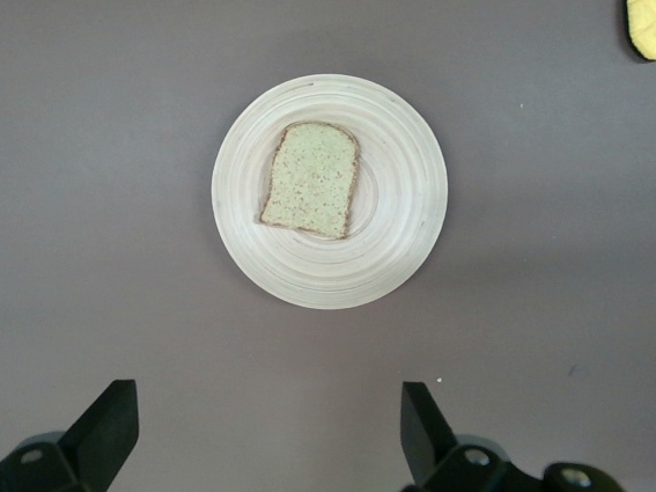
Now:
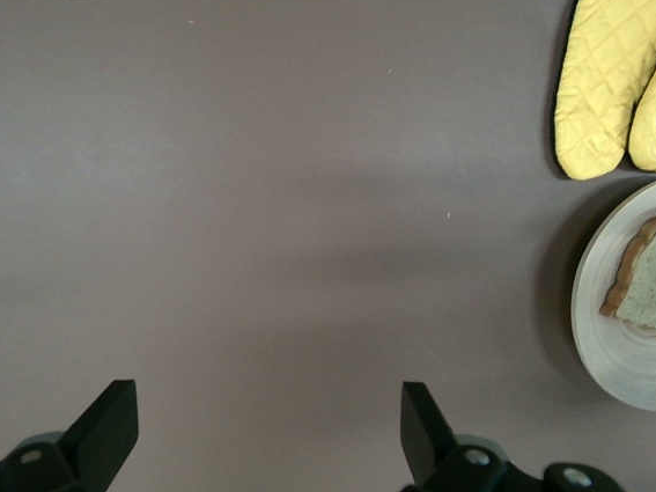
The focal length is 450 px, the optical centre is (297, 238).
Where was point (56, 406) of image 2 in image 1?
[197, 282]
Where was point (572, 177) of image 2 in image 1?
[648, 58]
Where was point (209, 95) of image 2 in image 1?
[306, 19]
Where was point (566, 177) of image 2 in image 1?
[642, 59]
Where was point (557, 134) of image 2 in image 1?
[630, 17]
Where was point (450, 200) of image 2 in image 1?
[523, 92]
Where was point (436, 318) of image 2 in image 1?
[516, 203]
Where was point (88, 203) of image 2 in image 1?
[216, 116]
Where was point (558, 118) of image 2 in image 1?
[631, 1]
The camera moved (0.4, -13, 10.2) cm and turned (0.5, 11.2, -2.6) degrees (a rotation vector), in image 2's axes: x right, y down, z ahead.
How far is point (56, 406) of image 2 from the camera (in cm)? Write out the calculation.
In image 1: (197, 282)
Lens distortion: small
Without the rotation = (197, 282) rotated by (-0.5, -11.2, 2.6) degrees = (97, 282)
Disparity in y = 282 − 406 = -124 px
Pixels from centre = 282 − 238 = 44 px
Depth = (focal length × move down − pixels from centre × move ahead) ÷ disparity = (450 × (-13) − 44 × 10.2) ÷ (-124) = (-5850 − 448.8) ÷ (-124) = -6298.8 ÷ (-124) = 50.8 cm
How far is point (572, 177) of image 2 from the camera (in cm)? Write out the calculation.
In image 1: (648, 58)
Lens distortion: small
Without the rotation = (648, 58) rotated by (-0.5, -11.2, 2.6) degrees = (529, 96)
Disparity in y = 96 − 177 = -81 px
Pixels from centre = 96 − 238 = -142 px
Depth = (focal length × move down − pixels from centre × move ahead) ÷ disparity = (450 × (-13) − (-142) × 10.2) ÷ (-81) = (-5850 − (-1448.4)) ÷ (-81) = -4401.6 ÷ (-81) = 54.3 cm
